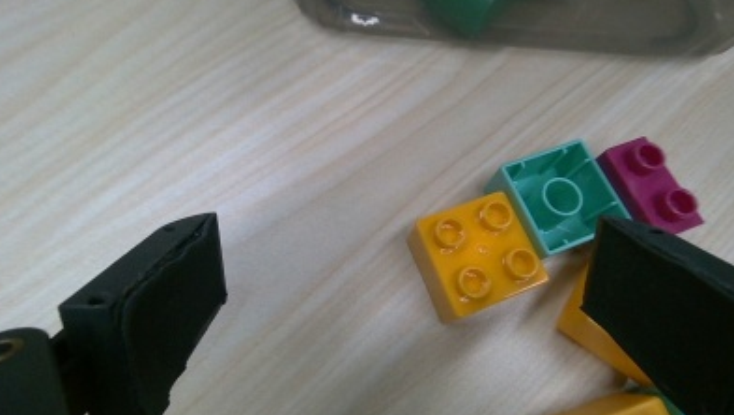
### need distance the magenta brick @ (650, 182) to the spot at pixel (660, 275)
(A) 6.7 cm
(B) 2.6 cm
(C) 4.2 cm
(A) 6.7 cm

### Between the orange brick @ (477, 255) and the spot at pixel (43, 64), what's closest to the camera?
(A) the orange brick @ (477, 255)
(B) the spot at pixel (43, 64)
(A) the orange brick @ (477, 255)

### Q: distance between the orange brick @ (477, 255) and the spot at pixel (645, 21)?
(A) 14.6 cm
(B) 5.9 cm
(C) 9.3 cm
(D) 3.8 cm
(A) 14.6 cm

### Compute the depth of the teal brick @ (557, 195) in camera coordinates.
(A) 20.6 cm
(B) 13.3 cm
(B) 13.3 cm

### Which is the closer of the two, the spot at pixel (484, 146) or the spot at pixel (546, 326)?
(A) the spot at pixel (484, 146)
(B) the spot at pixel (546, 326)
(B) the spot at pixel (546, 326)

### Compute the norm of the vector from the spot at pixel (122, 92) to the teal brick @ (557, 195).
(A) 77.8 cm
(B) 35.9 cm
(C) 16.6 cm
(D) 7.7 cm
(C) 16.6 cm

